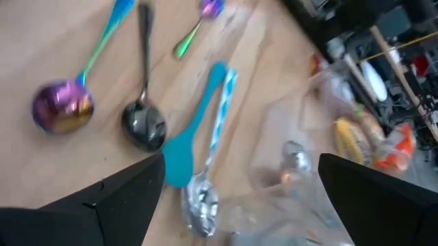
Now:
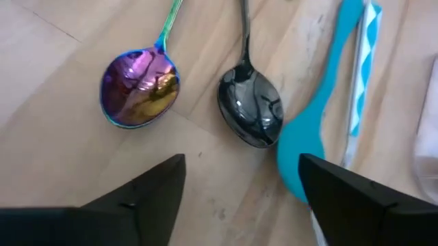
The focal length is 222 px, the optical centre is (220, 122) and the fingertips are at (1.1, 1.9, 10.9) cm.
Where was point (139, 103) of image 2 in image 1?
[64, 119]
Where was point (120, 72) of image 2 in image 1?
[50, 97]
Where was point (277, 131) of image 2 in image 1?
[160, 143]
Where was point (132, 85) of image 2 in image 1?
[59, 107]
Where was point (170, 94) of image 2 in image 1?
[86, 115]
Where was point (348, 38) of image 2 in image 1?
[215, 89]
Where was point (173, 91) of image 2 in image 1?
[89, 113]
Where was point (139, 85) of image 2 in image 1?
[65, 106]
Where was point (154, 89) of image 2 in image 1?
[76, 110]
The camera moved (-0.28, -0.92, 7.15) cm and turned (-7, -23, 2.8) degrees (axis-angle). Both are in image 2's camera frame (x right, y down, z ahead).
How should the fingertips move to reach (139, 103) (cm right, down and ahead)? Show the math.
Match in image 1: (64, 119)
Lens distortion: small
Corrected for the turn = (64, 119) rotated by (7, 23, -2.8) degrees = (171, 99)
Parallax in x = 171 − 139 = 32 px
Pixels from centre = 171 − 220 = -49 px
Depth = (focal length × move right − pixels from centre × move ahead) / parallax = (222 × (-0.28) − (-49) × 7.15) / 32 = (-62.16 − (-350.35)) / 32 = 288.19 / 32 = 9.0 cm
Right of the camera = (x − centre x) × depth / focal length = (139 − 220) × 9.0 / 222 = -3.3 cm
Down from the camera = (y − centre y) × depth / focal length = (103 − 122) × 9.0 / 222 = -0.8 cm
Offset = (right, down, depth) − fingertips = (-3.3, -0.8, 9.0) − (1.1, 1.9, 10.9) = (-4.4, -2.7, -1.9) cm
If I closed now, would that point be between the fingertips? no
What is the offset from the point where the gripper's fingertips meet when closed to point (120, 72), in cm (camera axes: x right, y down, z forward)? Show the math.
Match in image 1: (50, 97)
Lens distortion: small
Corrected for the turn = (50, 97) rotated by (7, 23, -2.8) degrees = (160, 81)
Parallax in x = 160 − 120 = 40 px
Pixels from centre = 160 − 220 = -60 px
Depth = (focal length × move right − pixels from centre × move ahead) / parallax = (222 × (-0.28) − (-60) × 7.15) / 40 = (-62.16 − (-429)) / 40 = 366.84 / 40 = 9.2 cm
Right of the camera = (x − centre x) × depth / focal length = (120 − 220) × 9.2 / 222 = -4.1 cm
Down from the camera = (y − centre y) × depth / focal length = (72 − 122) × 9.2 / 222 = -2.1 cm
Offset = (right, down, depth) − fingertips = (-4.1, -2.1, 9.2) − (1.1, 1.9, 10.9) = (-5.2, -4.0, -1.7) cm
If I closed now, would that point be between the fingertips? no
